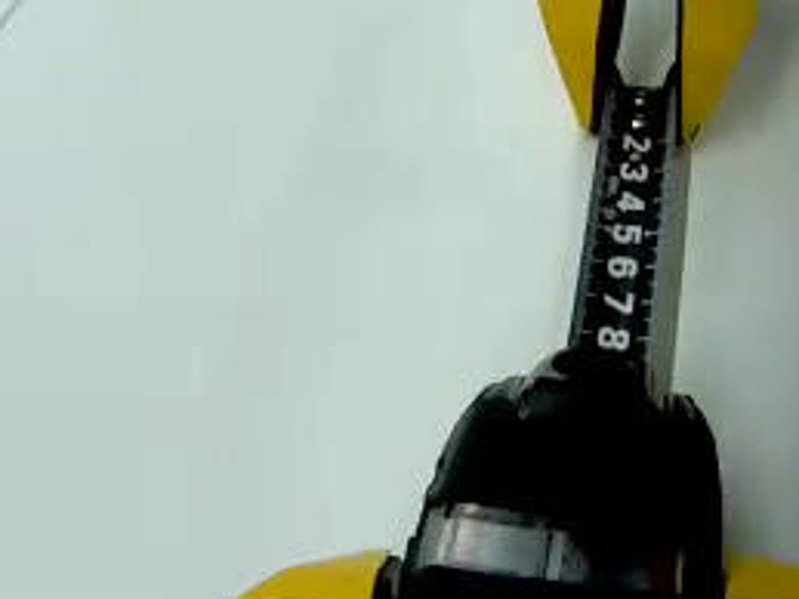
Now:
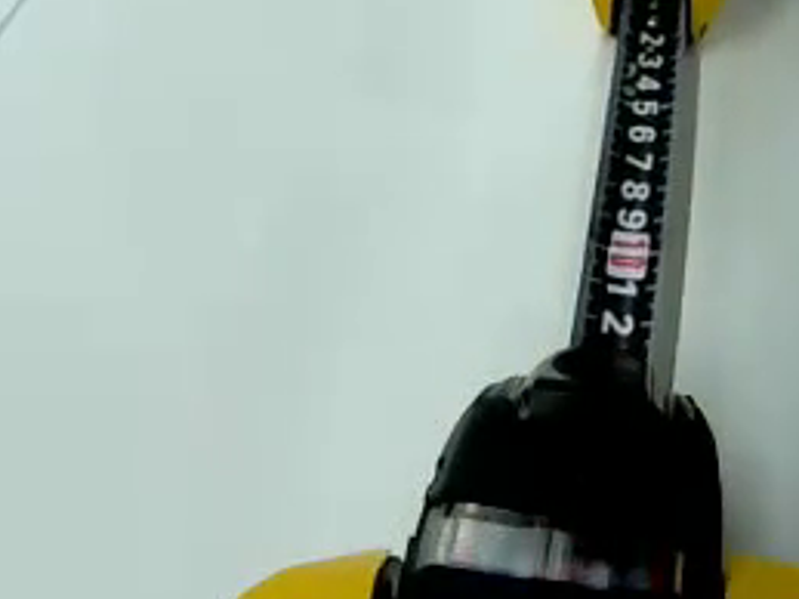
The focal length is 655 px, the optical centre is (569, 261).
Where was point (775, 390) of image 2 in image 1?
[773, 392]
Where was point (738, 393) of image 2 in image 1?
[737, 394]
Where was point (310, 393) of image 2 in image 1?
[308, 395]
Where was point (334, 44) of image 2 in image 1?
[332, 47]
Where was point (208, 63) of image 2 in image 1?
[206, 65]
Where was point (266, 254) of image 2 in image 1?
[265, 256]
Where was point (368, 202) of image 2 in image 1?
[367, 204]
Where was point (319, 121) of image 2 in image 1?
[317, 124]
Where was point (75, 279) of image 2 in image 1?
[73, 281]
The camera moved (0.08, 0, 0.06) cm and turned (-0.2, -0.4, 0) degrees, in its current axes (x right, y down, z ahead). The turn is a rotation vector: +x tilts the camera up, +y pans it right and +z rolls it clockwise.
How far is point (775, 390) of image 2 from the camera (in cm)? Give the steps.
Match in image 1: (773, 392)
Lens distortion: too large to triangulate
Estimated depth ≈ 17.7 cm
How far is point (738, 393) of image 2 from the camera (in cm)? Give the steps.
Match in image 1: (737, 394)
Lens distortion: small
Without the rotation = (737, 394) rotated by (0.2, 0.4, 0) degrees = (742, 392)
Shift in x = 742 - 738 = 4 px, too small to triangulate
Estimated depth ≈ 17.7 cm
